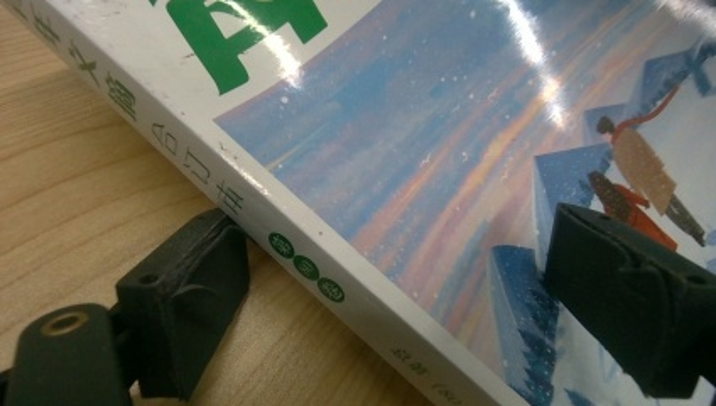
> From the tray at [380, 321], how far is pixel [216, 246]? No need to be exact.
The camera can't see the tray from here.
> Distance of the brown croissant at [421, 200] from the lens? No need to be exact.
I can't spot any brown croissant.
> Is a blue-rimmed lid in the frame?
no
> How far off is the magazine at [439, 170] from whoever took this picture? No need to be exact.
10 centimeters
